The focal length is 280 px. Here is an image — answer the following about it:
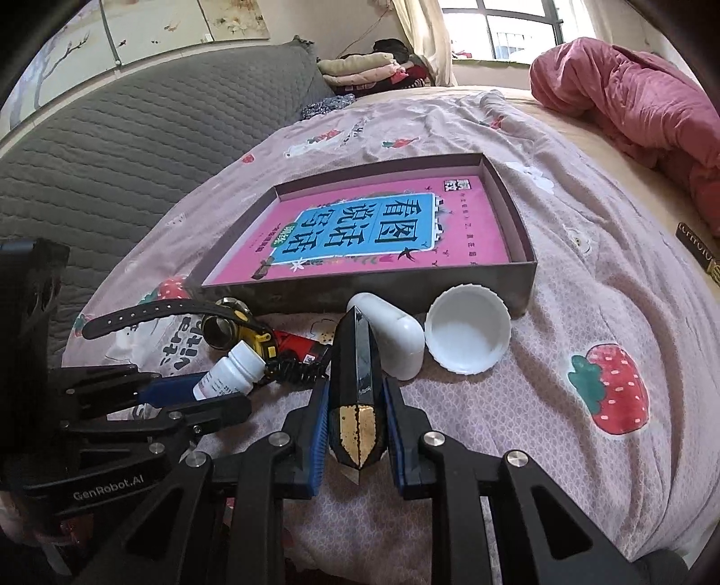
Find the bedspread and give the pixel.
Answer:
[608,315]

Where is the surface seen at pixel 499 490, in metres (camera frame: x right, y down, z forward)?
(0.041, 0.051, 0.061)

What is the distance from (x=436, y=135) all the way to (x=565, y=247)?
39.6 centimetres

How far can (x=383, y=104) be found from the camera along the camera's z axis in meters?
0.74

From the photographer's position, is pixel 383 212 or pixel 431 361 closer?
pixel 431 361

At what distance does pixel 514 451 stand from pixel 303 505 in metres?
0.12

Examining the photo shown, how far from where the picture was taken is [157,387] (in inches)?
5.19

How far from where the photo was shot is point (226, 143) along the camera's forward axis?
2.596ft

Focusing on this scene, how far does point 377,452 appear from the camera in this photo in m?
0.10

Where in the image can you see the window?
(517, 31)

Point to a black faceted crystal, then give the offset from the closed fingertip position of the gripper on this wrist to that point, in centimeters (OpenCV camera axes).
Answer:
(357, 361), offset (-0.2, -1.6, -0.9)

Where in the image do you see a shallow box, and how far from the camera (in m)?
(522, 288), 0.148 m

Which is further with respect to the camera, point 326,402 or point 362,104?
point 362,104

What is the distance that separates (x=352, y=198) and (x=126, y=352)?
35.2 cm

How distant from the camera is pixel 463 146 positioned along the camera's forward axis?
38.7 cm

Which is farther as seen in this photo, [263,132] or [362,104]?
[362,104]

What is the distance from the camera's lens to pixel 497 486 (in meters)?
0.06

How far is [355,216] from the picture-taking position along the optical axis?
0.939 feet

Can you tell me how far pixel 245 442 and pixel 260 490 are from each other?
0.12m

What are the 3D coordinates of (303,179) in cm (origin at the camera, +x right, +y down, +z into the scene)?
(-7.9, -19.6, 36.0)

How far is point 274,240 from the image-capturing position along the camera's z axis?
304mm
